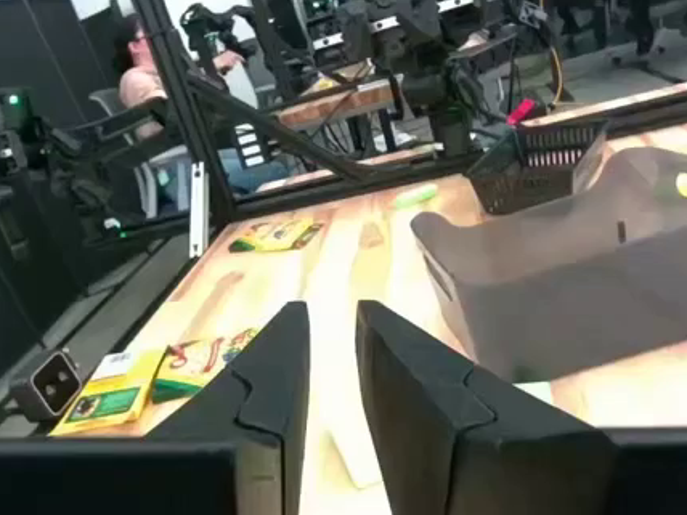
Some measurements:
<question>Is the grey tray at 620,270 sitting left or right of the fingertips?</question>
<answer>Right.</answer>
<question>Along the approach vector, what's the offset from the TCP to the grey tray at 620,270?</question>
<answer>16.4 cm.</answer>
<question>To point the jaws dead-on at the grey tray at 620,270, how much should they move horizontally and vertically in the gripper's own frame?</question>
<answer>Right 16.8 cm; down 5.8 cm.</answer>
